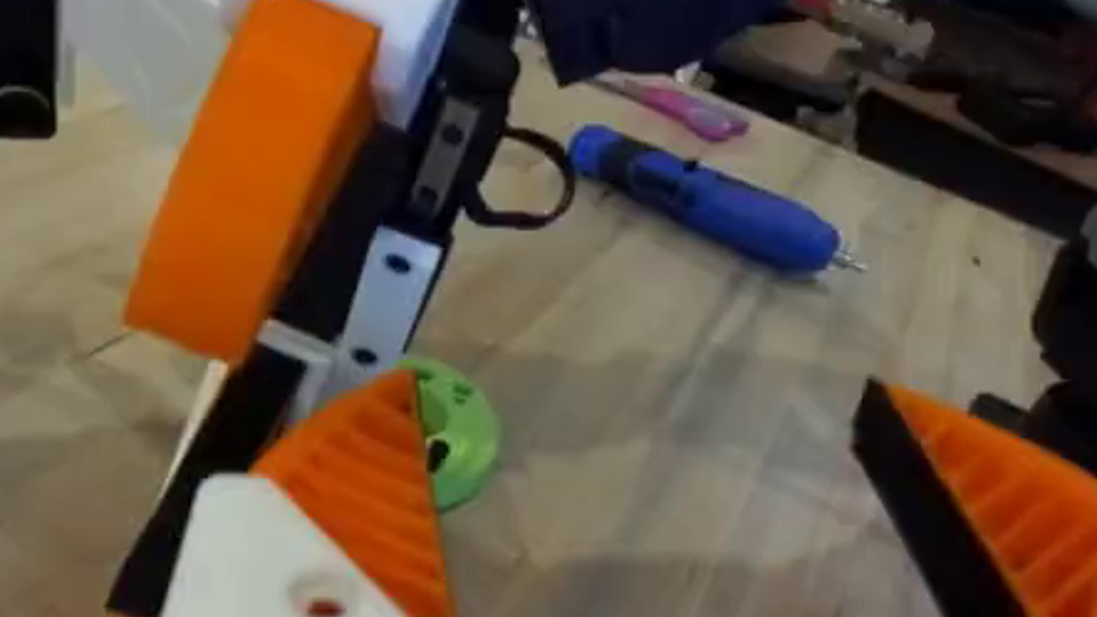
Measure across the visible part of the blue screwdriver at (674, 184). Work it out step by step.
Physical size: about 23.7 cm
Edge pixels: (572, 137), (858, 269)
Size in pixels = sqrt((858 - 572)^2 + (269 - 137)^2) = 315 px
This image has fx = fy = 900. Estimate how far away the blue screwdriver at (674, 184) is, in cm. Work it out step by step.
Depth = focal length * physical size / size in pixels = 900 * 23.7 / 315 = 67.7 cm
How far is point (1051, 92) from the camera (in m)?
1.714
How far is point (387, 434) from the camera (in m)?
0.152
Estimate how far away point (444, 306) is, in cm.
50.9
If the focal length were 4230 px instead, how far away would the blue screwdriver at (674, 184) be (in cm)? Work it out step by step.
Depth = focal length * physical size / size in pixels = 4230 * 23.7 / 315 = 318.3 cm
